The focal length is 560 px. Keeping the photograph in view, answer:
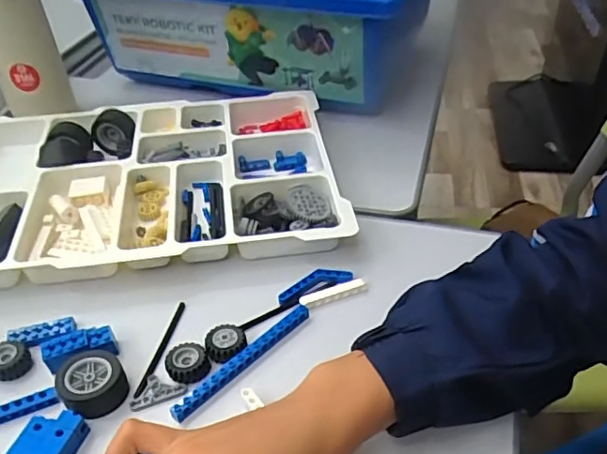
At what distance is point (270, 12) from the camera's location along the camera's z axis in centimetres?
61.2

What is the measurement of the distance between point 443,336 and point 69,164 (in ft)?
1.305

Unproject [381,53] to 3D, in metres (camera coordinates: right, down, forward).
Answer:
(0.086, -0.185, 0.664)

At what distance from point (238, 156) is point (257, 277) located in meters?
0.161

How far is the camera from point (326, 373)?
1.022ft

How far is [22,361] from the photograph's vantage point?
395 millimetres

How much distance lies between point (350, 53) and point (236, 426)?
0.461 metres

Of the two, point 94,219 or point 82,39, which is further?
point 82,39

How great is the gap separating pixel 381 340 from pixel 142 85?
0.554 m

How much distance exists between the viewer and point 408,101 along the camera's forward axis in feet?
2.363

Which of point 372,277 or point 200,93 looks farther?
point 200,93

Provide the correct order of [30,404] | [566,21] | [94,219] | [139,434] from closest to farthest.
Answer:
[139,434]
[30,404]
[94,219]
[566,21]

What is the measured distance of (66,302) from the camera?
45.3 cm

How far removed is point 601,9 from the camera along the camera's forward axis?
5.019 feet

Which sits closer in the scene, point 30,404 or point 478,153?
point 30,404

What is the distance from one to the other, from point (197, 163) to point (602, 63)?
4.587 feet

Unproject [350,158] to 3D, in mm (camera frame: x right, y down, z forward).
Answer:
(55, -76, 680)

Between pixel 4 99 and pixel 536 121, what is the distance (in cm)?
135.7

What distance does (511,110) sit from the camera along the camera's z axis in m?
1.585

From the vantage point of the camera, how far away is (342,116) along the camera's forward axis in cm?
66.7

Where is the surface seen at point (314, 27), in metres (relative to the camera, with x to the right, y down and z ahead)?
(0.011, -0.196, 0.612)

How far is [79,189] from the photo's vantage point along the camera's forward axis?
56.0cm

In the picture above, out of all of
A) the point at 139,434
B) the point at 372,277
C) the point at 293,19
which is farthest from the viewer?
the point at 293,19
